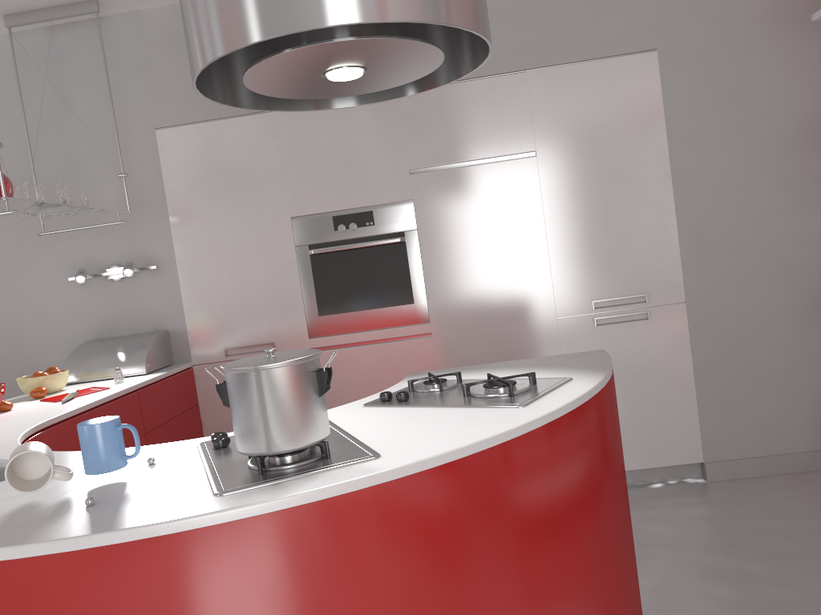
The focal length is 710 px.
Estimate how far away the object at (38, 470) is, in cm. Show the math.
Opposite edges: (4, 471), (72, 472)
Physical size ≈ 13.0 cm
Size in pixels = √((72 − 4)² + (472 − 471)²) = 68 px
Depth = focal length × physical size ÷ size in pixels = 710 × 13.0 ÷ 68 = 135.7 cm
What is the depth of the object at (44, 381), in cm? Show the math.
Opposite edges: (17, 383), (69, 376)
Physical size ≈ 22.4 cm
Size in pixels = √((69 − 17)² + (383 − 376)²) = 52 px
Depth = focal length × physical size ÷ size in pixels = 710 × 22.4 ÷ 52 = 305.8 cm
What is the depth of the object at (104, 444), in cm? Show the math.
Opposite edges: (80, 448), (139, 438)
Physical size ≈ 12.0 cm
Size in pixels = √((139 − 80)² + (448 − 438)²) = 60 px
Depth = focal length × physical size ÷ size in pixels = 710 × 12.0 ÷ 60 = 142.0 cm
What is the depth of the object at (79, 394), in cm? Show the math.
Opposite edges: (44, 401), (103, 386)
Physical size ≈ 24.8 cm
Size in pixels = √((103 − 44)² + (401 − 386)²) = 61 px
Depth = focal length × physical size ÷ size in pixels = 710 × 24.8 ÷ 61 = 288.7 cm
